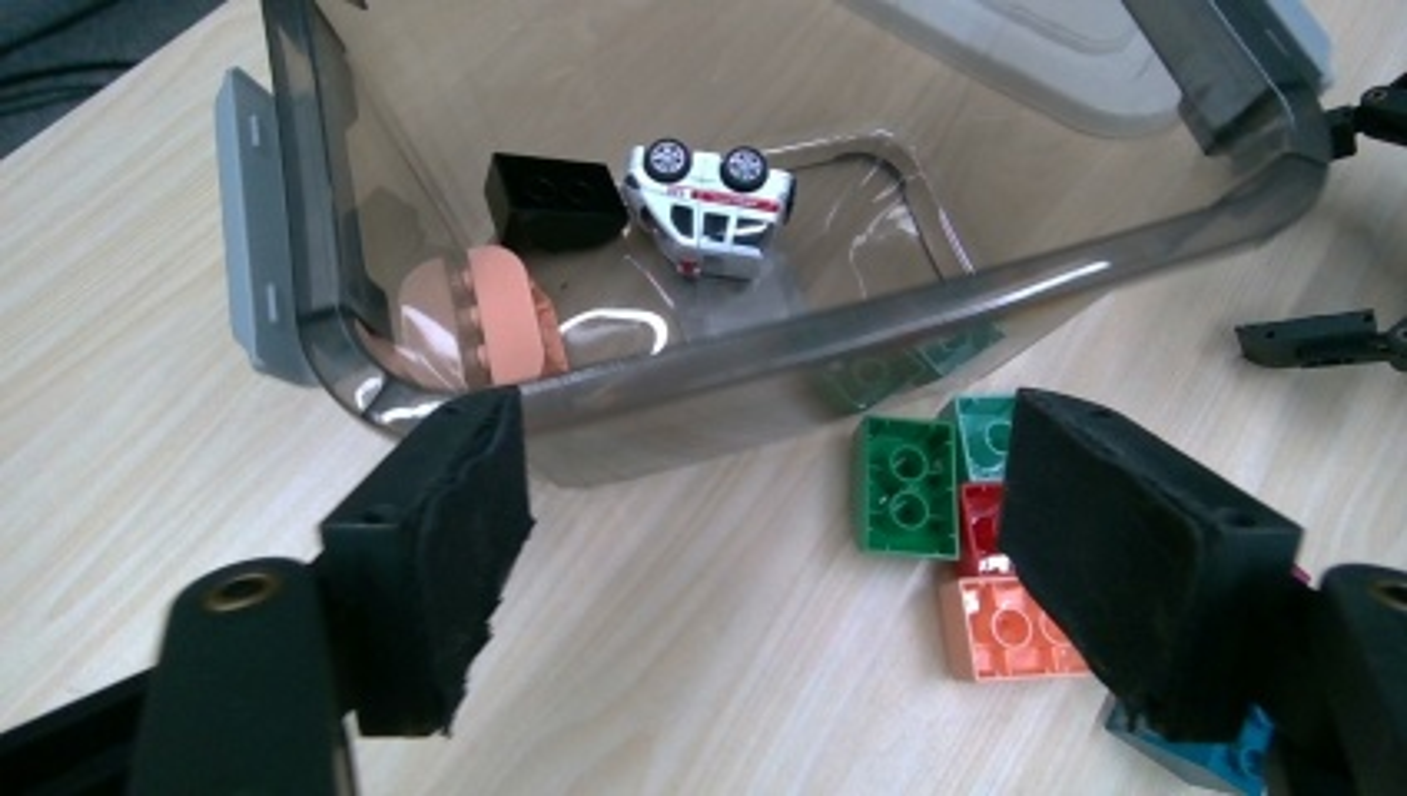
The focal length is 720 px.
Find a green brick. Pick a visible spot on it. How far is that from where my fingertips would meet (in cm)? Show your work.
Where the fingertips would meet: pixel (764, 446), depth ≈ 11.4 cm
Green brick: pixel (907, 449), depth ≈ 25.2 cm
Ahead = object depth − fingertip depth = 25.2 − 11.4 = 13.8 cm
Right of the fingertips ≈ 6.2 cm
Down from the fingertips ≈ 1.0 cm
Total distance = √(ahead² + right² + down²) = √(13.8² + 6.2² + 1.0²) = 15.2 cm
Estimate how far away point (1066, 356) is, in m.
0.290
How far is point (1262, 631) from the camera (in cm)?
6.8
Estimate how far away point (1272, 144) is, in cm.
17.0
